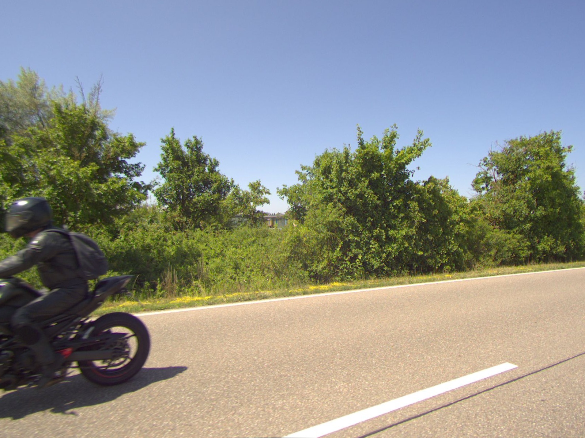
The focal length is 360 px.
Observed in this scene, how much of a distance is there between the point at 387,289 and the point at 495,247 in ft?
34.4

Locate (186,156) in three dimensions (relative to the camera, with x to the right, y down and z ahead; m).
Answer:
(-5.03, -2.87, 16.84)

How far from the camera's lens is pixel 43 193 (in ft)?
26.7

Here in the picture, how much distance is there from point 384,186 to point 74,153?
31.2ft

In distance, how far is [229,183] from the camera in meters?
16.8

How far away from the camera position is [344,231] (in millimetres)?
11604

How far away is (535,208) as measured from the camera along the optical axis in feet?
57.5

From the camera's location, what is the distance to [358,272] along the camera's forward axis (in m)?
11.3

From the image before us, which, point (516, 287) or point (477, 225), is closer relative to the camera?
point (516, 287)

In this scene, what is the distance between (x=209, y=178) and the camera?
16.5 metres

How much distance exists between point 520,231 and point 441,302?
1288 cm

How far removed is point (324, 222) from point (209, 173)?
23.5ft

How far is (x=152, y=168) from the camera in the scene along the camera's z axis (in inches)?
619

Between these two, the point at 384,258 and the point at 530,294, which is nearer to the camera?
the point at 530,294

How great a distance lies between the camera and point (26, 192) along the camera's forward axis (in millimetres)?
8411

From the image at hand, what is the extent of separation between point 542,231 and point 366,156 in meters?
12.1

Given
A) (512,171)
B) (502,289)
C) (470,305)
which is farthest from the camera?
(512,171)

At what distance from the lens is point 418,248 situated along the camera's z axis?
13.1 metres

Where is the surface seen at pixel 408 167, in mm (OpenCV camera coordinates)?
(4332, -1850, 13806)

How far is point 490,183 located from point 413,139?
8.33 meters

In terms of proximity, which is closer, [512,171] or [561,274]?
[561,274]

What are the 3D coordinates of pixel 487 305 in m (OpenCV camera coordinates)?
(3.60, 1.54, 6.84)

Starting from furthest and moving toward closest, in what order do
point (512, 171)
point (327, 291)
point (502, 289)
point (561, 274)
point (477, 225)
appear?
point (512, 171) > point (477, 225) > point (561, 274) > point (502, 289) > point (327, 291)
